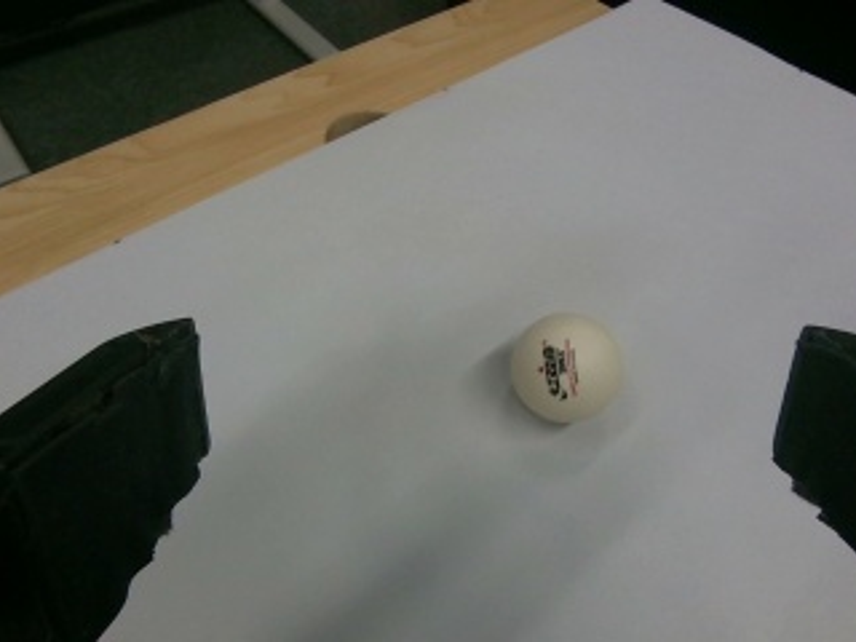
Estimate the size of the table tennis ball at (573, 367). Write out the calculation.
True span ≈ 3.8 cm
Opposite edges: (512, 367), (621, 367)
Apparent span = 621 - 512 = 109 px
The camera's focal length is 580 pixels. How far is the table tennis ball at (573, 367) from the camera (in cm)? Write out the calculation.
Depth = focal length * true span / apparent span = 580 * 3.8 / 109 = 20.2 cm
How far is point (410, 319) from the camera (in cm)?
24.7
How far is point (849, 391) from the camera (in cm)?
7.4
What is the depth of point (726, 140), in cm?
32.7
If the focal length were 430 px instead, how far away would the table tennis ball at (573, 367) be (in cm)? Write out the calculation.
Depth = focal length * true span / apparent span = 430 * 3.8 / 109 = 15.0 cm
